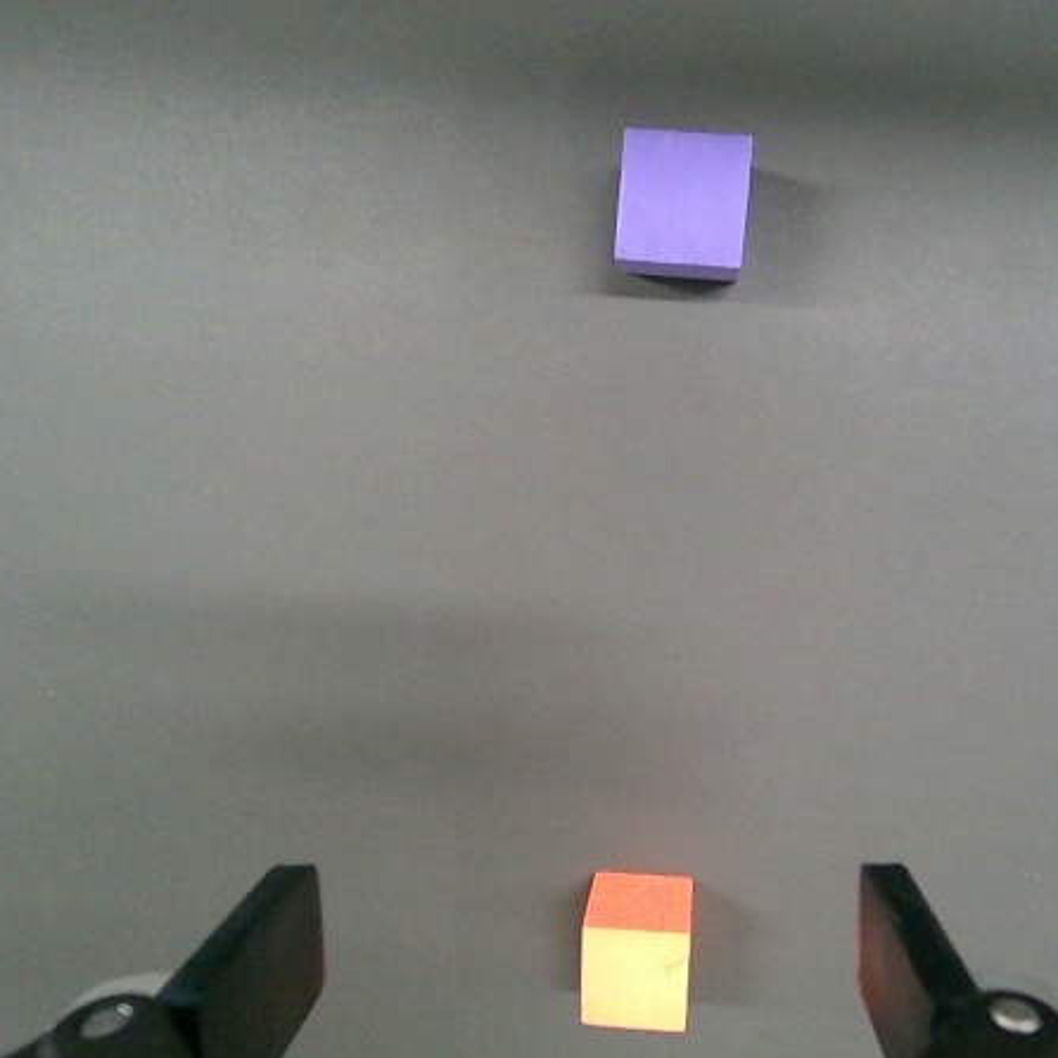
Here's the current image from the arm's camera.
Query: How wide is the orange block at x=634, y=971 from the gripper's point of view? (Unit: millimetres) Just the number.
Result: 60
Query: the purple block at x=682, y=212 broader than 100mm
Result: nope
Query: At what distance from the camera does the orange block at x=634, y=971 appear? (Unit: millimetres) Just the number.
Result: 515
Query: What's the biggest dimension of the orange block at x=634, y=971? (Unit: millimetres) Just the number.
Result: 86
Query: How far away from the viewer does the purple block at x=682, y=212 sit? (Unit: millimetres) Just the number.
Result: 438
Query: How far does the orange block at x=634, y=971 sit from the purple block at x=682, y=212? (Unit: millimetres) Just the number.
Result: 405
